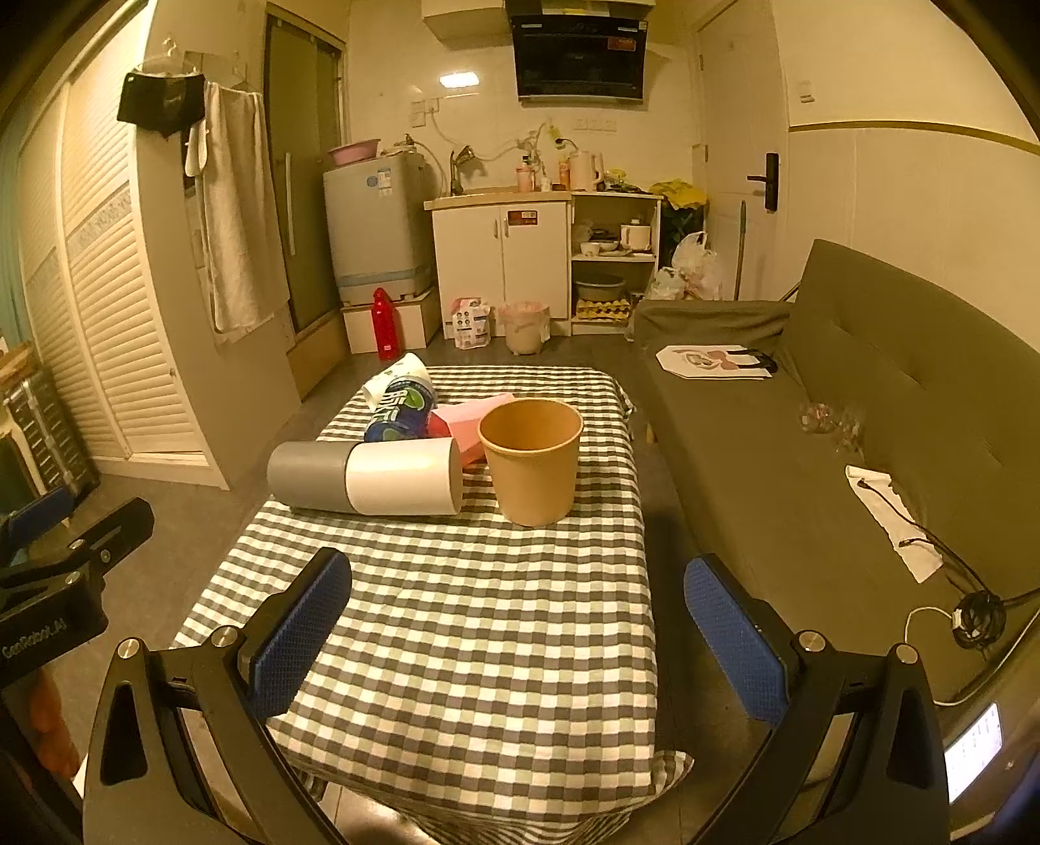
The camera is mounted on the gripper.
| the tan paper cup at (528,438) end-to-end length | 11.7 cm. |
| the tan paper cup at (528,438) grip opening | 7.2 cm. |
